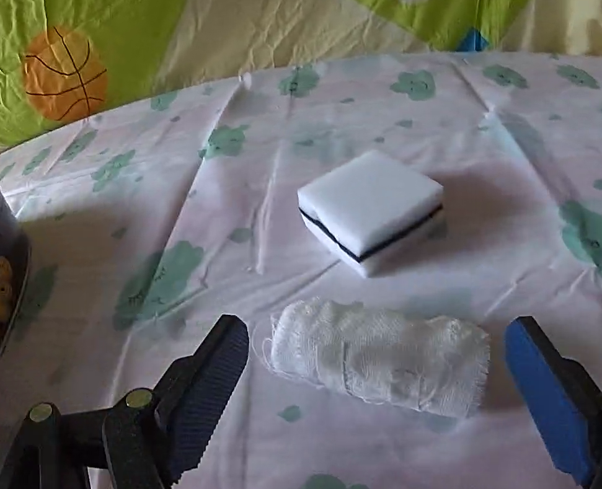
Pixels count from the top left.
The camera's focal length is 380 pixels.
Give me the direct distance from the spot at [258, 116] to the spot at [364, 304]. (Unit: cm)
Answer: 22.7
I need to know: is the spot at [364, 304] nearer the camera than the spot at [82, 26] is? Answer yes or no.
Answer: yes
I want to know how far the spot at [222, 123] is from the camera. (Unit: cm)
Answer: 33.9
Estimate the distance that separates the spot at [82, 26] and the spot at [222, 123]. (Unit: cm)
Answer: 24.4
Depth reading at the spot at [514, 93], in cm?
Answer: 28.5
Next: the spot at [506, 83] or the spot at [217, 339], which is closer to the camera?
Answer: spot at [217, 339]
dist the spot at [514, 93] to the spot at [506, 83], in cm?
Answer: 2.2
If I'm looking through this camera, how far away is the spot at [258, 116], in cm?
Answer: 33.5
